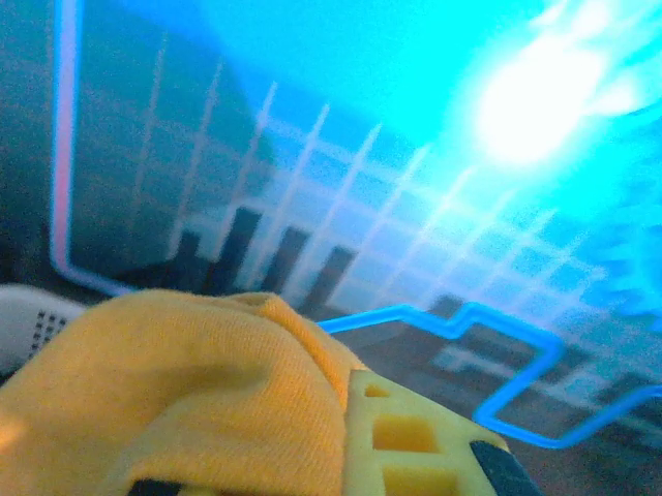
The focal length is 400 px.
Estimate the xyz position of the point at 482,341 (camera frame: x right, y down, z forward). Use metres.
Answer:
(0.148, 0.092, 0.391)

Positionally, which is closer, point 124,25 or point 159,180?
point 124,25

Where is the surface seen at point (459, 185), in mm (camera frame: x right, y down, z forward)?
(96, -46, 300)

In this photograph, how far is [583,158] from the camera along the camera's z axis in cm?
28.1

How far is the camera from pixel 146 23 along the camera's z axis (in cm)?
25.2

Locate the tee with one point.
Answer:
(177, 393)

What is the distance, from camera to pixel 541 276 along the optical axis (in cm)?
34.1

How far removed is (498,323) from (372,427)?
34.4 cm

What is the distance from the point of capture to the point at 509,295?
35.5cm

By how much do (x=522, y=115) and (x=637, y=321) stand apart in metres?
0.236

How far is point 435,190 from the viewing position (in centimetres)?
30.4

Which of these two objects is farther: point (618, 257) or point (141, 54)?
point (618, 257)

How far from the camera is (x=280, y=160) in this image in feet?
0.985

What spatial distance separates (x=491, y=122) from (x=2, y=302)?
1.501 ft

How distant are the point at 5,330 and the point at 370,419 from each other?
1.519 ft

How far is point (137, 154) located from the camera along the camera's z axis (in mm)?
306

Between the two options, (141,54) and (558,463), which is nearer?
(141,54)

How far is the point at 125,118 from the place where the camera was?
0.289 meters
